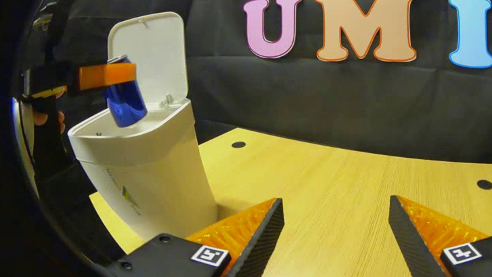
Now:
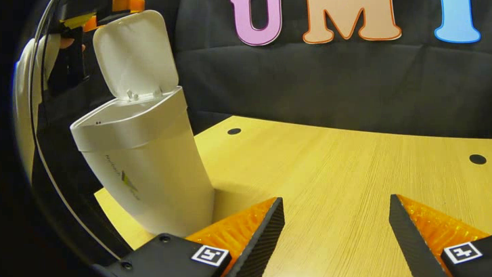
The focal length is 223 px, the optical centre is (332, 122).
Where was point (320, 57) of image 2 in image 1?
[333, 74]
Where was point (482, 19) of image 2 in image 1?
out of view
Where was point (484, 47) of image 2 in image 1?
out of view
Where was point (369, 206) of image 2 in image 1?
[378, 230]
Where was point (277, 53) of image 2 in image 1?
[288, 67]
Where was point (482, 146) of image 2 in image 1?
[489, 172]
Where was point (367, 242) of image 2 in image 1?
[376, 268]
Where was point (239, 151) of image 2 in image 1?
[244, 166]
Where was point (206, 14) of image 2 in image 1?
[217, 21]
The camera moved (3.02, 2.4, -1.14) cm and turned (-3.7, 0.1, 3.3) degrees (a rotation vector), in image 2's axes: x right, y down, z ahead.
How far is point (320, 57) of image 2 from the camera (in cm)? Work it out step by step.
Same point in image 1: (333, 74)
Lens distortion: too large to triangulate
Depth ≈ 74.5 cm
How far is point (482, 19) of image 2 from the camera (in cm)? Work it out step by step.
Same point in image 1: out of view, so can't triangulate
Depth ≈ 52.7 cm
